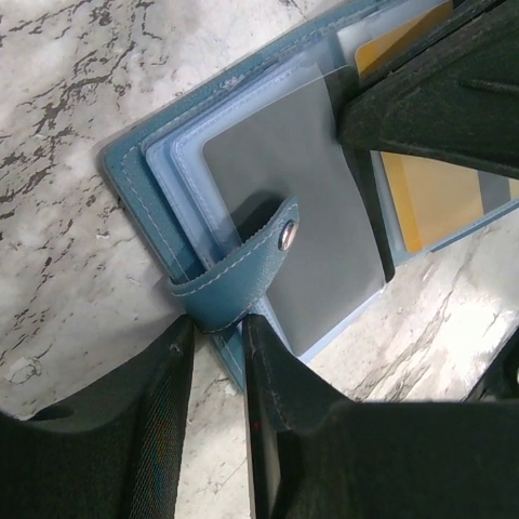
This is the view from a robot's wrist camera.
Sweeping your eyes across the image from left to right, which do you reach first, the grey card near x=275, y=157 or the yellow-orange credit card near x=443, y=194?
the grey card
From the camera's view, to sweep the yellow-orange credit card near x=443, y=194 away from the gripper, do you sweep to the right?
yes
